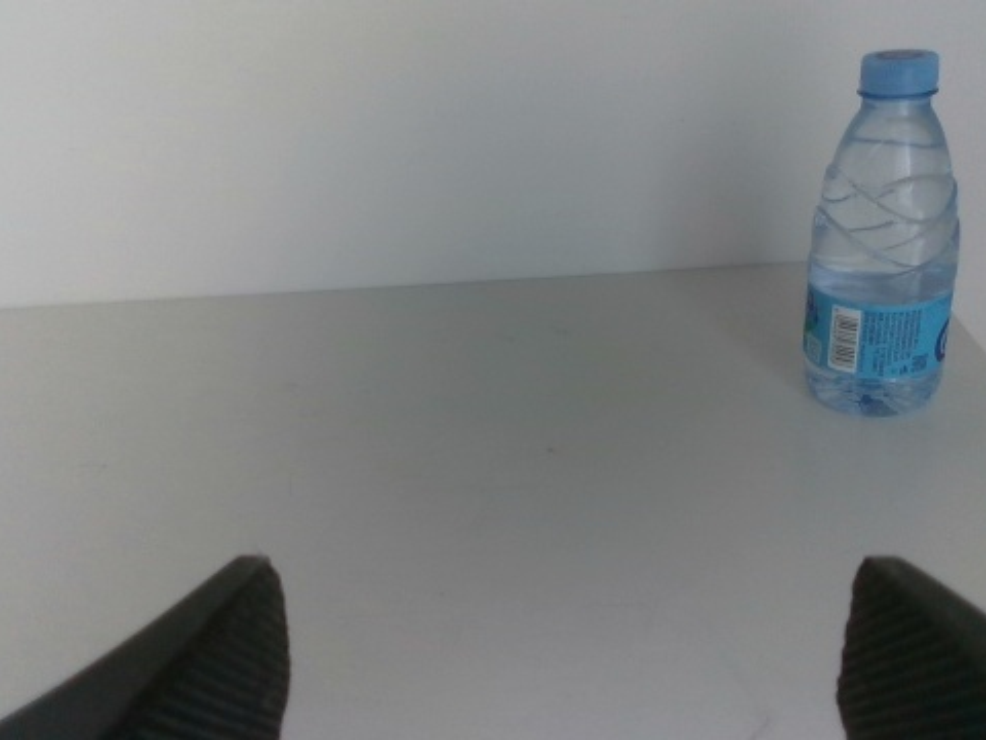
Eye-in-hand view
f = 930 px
**How far must the arm move sideways so the gripper is aligned with the bottle at (x=882, y=260)?**
15.2 cm to the right

**I need the approach-axis distance from the fingertips to the colourful label at (x=869, y=340).**
~30.1 cm

**How far should I advance the hand so its fingertips are level with the bottle at (x=882, y=260)?**
~30.2 cm

**gripper has to go left to reach the colourful label at (x=869, y=340)? (yes/no)**
no

